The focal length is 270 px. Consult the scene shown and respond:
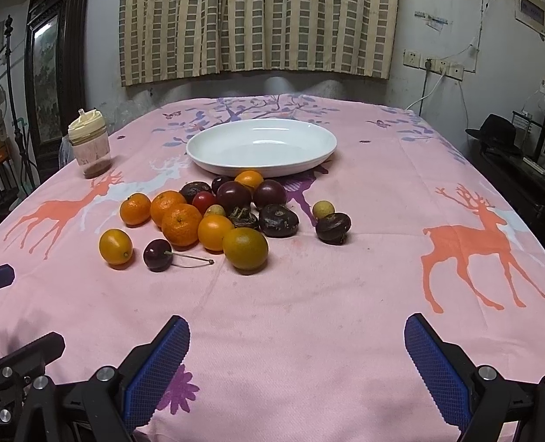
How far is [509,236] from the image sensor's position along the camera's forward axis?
0.841ft

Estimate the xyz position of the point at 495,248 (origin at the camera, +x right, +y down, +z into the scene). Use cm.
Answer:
(26.8, 2.8, 24.0)

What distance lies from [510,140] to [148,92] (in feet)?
6.35

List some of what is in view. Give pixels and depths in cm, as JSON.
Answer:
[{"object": "plate", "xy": [262, 146], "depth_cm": 49.2}]

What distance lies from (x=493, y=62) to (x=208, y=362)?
1.70 m

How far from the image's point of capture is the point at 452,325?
0.17 meters

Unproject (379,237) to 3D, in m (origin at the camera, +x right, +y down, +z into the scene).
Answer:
(0.113, 0.017, 0.269)

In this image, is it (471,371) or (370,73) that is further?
(370,73)

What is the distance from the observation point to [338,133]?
57.1 cm

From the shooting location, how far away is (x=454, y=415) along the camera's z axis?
4.9cm

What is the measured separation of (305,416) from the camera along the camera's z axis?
12.4 cm

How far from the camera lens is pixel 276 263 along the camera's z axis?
0.25 meters

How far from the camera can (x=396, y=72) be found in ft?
3.57

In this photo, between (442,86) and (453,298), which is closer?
(453,298)

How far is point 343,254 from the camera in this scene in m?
0.25

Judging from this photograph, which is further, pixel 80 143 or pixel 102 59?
pixel 102 59

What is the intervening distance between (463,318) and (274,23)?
53.32 inches

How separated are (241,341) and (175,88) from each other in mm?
1491
